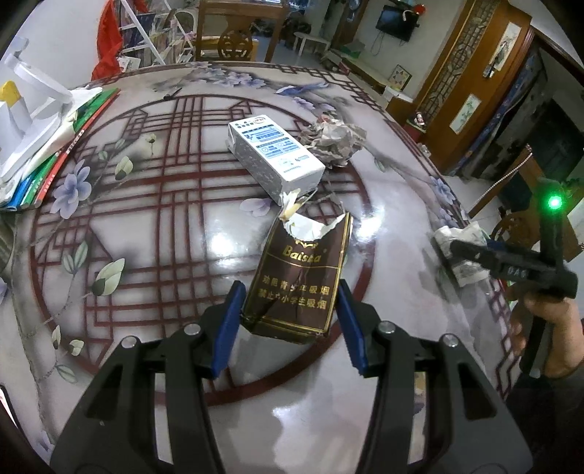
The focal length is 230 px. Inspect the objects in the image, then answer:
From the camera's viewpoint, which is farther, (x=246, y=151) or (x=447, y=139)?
(x=447, y=139)

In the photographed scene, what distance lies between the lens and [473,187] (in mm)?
2145

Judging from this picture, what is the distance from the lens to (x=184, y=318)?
0.483ft

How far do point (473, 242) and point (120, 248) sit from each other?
39.5 cm

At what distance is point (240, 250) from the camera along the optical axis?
190 millimetres

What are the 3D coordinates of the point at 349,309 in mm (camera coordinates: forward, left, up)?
(89, -25, -34)

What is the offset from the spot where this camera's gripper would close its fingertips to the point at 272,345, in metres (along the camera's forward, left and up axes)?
(0.023, 0.013, -0.053)

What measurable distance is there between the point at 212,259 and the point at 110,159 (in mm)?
200

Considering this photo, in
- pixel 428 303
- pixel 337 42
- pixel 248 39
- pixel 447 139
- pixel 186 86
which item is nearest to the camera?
pixel 428 303

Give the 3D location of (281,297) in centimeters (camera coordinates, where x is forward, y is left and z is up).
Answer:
(11.2, 0.4, -3.5)

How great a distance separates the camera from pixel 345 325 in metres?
0.09

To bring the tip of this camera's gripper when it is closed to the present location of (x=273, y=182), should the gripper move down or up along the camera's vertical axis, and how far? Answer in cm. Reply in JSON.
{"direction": "up", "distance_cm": 7.9}

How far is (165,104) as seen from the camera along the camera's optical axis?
294 millimetres

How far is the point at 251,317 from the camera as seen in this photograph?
4.14 inches

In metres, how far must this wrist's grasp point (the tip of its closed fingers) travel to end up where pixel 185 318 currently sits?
0.09

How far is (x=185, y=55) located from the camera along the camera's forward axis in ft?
3.50

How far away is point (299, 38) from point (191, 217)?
4.79 metres

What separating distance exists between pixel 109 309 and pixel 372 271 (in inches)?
9.61

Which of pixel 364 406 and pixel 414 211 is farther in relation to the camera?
pixel 414 211

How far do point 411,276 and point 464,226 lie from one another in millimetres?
195

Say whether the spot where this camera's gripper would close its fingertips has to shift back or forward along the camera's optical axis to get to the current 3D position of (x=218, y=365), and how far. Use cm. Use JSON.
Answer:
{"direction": "back", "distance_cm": 6.8}

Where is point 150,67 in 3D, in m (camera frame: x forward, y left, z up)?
(0.388, 0.367, 0.424)

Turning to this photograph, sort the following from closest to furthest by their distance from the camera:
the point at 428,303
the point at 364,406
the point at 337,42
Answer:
the point at 364,406
the point at 428,303
the point at 337,42

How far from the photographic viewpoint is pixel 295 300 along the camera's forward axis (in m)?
0.11

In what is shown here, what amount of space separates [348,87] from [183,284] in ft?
1.99

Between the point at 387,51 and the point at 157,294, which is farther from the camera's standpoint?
the point at 387,51

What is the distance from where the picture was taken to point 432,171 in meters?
0.37
